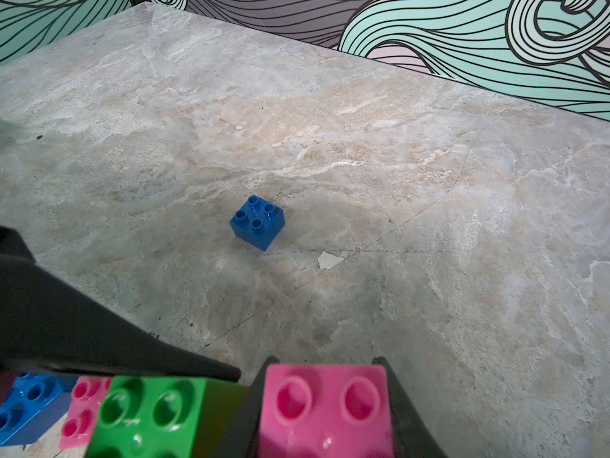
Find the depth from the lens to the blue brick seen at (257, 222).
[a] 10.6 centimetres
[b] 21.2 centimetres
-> [b] 21.2 centimetres
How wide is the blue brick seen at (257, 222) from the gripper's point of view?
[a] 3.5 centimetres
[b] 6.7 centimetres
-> [a] 3.5 centimetres
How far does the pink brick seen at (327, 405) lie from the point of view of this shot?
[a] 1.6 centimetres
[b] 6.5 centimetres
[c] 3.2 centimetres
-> [b] 6.5 centimetres
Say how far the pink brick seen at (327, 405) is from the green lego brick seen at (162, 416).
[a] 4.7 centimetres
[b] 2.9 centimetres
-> [a] 4.7 centimetres
